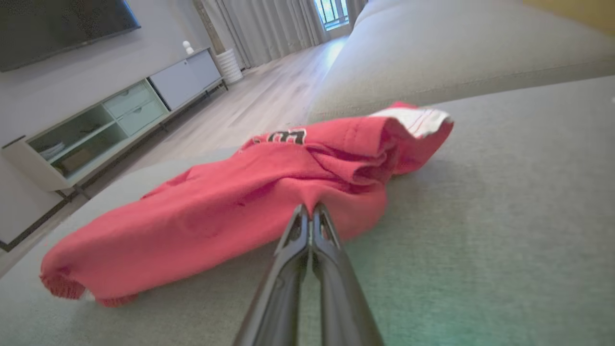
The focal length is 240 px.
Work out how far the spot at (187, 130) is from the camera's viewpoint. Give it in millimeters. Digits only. 2110
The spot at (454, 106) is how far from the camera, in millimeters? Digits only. 261
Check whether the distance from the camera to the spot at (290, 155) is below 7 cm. no
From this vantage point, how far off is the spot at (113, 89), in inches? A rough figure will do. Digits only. 81
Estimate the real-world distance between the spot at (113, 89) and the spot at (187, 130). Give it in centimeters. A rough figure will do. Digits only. 76
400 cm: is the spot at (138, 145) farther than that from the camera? no
